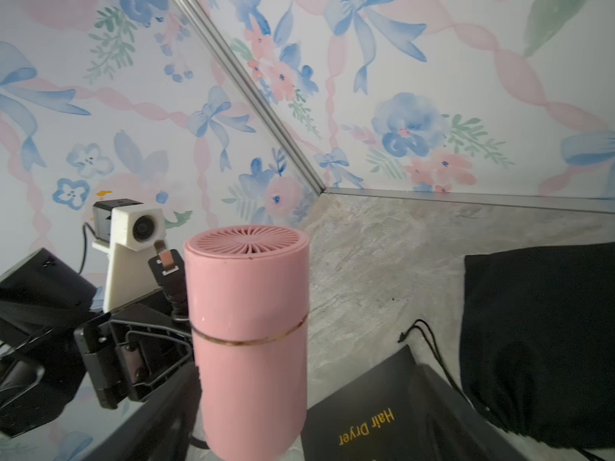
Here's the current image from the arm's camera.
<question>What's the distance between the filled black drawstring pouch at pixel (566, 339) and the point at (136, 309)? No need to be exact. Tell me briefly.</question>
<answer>approx 39 centimeters</answer>
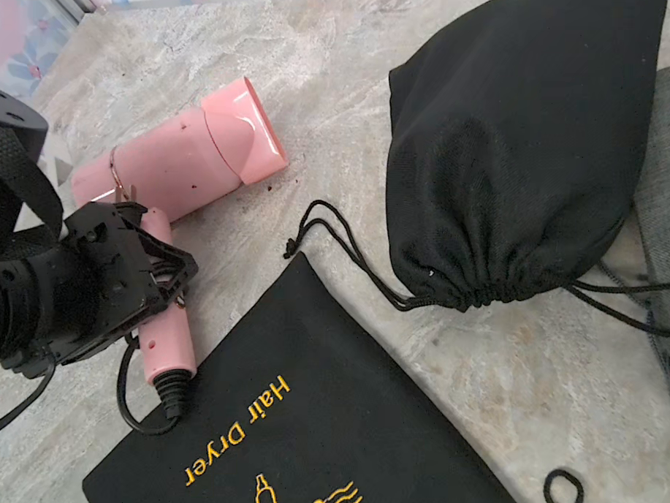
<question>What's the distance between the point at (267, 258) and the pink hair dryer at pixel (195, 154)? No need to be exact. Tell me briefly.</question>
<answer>approx 9 centimeters</answer>
